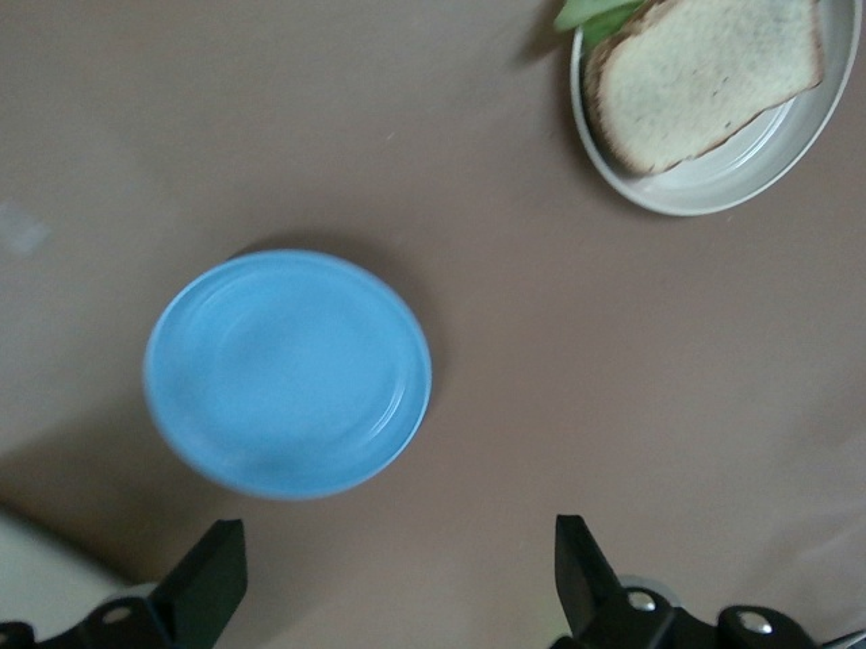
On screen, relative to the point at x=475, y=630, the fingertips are higher.
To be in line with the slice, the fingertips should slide 7 inches right.
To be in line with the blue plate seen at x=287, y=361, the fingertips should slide 4 inches left.
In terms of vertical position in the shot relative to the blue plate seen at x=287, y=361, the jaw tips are further down.
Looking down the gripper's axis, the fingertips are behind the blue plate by 9 inches.
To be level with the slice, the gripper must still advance 8 inches.
